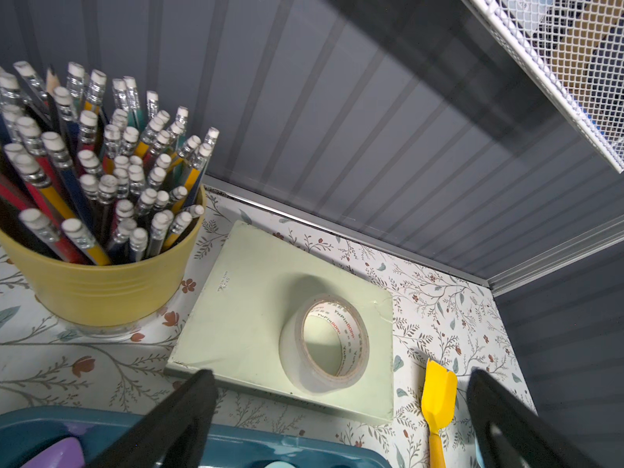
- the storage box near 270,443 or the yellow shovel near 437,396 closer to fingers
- closer: the storage box
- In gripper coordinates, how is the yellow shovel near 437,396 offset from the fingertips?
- right 6.1 inches; down 12.6 inches; forward 8.0 inches
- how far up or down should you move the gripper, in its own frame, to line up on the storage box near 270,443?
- down 6.5 inches
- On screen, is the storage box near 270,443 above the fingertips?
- no
